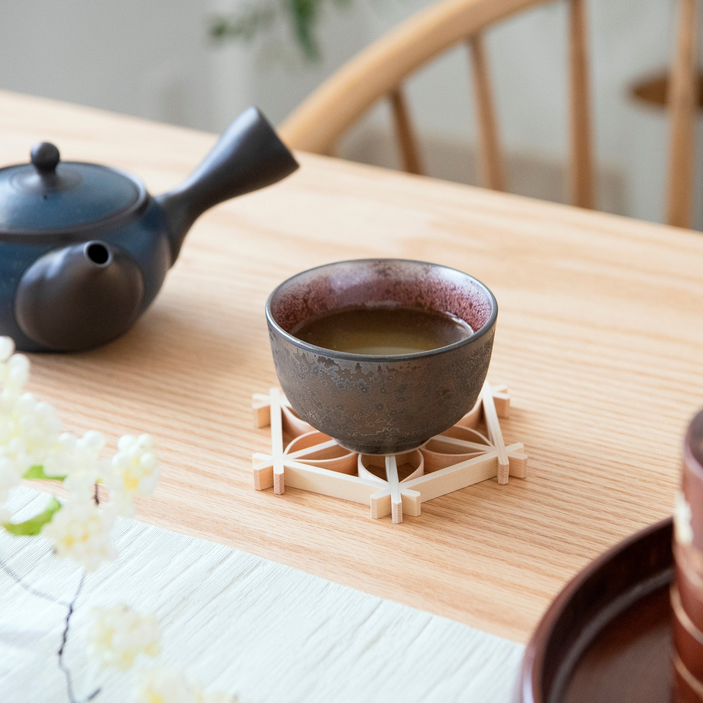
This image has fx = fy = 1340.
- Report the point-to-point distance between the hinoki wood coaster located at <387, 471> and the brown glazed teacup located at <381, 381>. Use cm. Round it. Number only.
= 5
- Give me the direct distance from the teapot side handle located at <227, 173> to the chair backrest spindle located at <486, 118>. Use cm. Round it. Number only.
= 40
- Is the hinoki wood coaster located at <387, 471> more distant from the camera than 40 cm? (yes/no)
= yes
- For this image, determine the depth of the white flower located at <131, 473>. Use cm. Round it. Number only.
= 41
